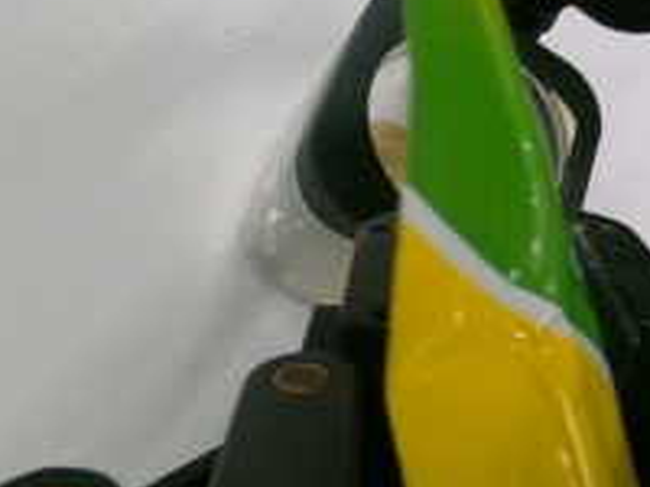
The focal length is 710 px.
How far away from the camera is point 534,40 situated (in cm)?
19.1

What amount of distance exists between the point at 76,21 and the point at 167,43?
28mm

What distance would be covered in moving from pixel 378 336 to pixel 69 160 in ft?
0.556

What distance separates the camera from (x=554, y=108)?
0.187 metres

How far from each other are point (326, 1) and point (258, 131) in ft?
0.202

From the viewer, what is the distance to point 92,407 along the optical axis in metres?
0.212

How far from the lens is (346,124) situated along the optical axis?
6.58 inches

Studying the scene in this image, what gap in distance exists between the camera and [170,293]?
0.745 feet

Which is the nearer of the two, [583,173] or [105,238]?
[583,173]

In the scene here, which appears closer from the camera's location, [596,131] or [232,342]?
[596,131]

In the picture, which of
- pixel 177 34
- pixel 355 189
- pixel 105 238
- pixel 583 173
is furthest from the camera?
pixel 177 34

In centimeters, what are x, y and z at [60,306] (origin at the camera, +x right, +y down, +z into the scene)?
(-7.6, 1.9, 21.7)

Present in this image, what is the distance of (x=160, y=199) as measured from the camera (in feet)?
0.765

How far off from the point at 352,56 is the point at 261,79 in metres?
0.087

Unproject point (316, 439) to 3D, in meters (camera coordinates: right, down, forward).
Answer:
(-0.001, 0.019, 0.068)

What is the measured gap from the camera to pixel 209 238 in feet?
0.771

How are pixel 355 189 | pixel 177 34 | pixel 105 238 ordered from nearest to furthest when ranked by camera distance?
pixel 355 189, pixel 105 238, pixel 177 34

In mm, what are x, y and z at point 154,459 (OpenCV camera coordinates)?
(-49, 64, 214)

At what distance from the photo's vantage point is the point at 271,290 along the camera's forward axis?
0.237 metres

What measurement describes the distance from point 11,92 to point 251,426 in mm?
190

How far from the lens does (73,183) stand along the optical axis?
0.742ft

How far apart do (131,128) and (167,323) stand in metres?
0.064

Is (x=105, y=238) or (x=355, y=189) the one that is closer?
(x=355, y=189)
